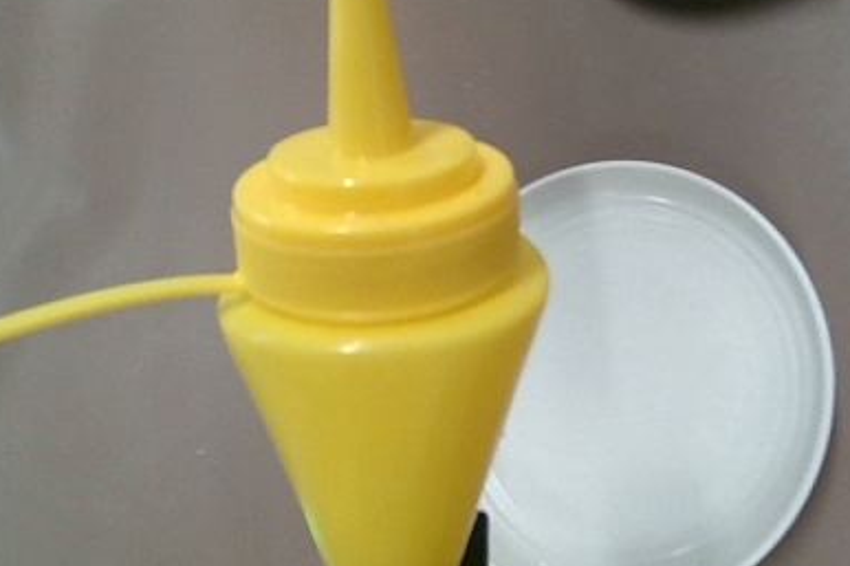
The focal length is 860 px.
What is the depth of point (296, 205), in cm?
10.0
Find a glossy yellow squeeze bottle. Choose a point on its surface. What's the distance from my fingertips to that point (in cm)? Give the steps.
Where the fingertips would meet: at (427, 562), depth ≈ 16.4 cm
Glossy yellow squeeze bottle: at (382, 324), depth ≈ 9.9 cm
Forward = object depth - fingertip depth = 9.9 - 16.4 = -6.5 cm
Right of the fingertips ≈ -0.1 cm
Down from the fingertips ≈ -5.1 cm
Total distance = √(forward² + right² + down²) = √((-6.5)² + (-0.1)² + (-5.1)²) = 8.3 cm
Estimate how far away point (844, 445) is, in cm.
34.4
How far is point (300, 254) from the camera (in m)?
0.097
